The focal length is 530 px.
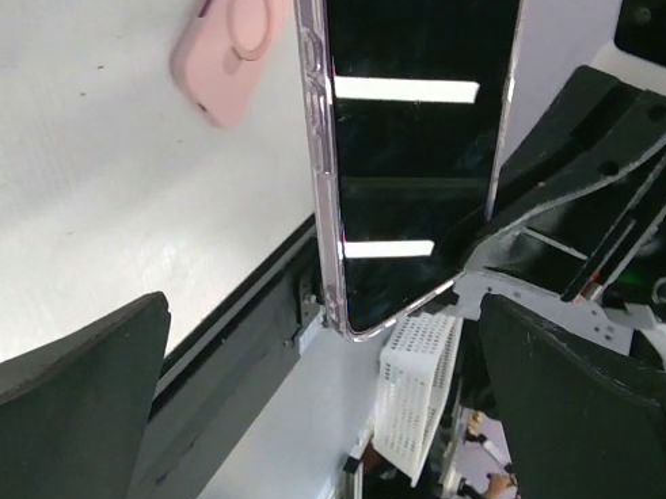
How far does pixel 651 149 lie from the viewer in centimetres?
22.6

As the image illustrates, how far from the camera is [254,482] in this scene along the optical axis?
593 mm

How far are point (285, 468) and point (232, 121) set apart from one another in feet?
1.53

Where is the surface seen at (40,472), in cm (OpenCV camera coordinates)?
(-4.6, 3.5, 8.3)

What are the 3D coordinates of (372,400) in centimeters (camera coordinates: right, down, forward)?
(7.3, 28.1, 99.5)

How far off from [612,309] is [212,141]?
0.992 feet

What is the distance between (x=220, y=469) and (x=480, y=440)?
3.51m

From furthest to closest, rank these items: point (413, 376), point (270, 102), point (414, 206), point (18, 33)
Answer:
1. point (413, 376)
2. point (270, 102)
3. point (18, 33)
4. point (414, 206)

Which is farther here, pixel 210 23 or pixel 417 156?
pixel 210 23

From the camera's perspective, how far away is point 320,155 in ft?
0.46

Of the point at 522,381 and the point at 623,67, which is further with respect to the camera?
the point at 623,67

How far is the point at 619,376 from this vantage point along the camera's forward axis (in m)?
0.09

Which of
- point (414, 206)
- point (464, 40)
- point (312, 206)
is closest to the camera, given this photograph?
point (464, 40)

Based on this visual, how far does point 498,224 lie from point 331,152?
101 mm

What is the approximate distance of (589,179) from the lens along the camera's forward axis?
0.739 feet

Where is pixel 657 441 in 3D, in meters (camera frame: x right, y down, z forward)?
(0.042, 0.025, 0.069)

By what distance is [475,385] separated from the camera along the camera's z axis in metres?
1.95

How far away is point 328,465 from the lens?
0.84m

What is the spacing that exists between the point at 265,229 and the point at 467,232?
0.988 ft

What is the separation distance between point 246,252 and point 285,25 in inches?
7.62

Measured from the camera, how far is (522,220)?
0.717ft

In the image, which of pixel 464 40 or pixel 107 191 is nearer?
pixel 464 40

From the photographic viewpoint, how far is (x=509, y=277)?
236 mm
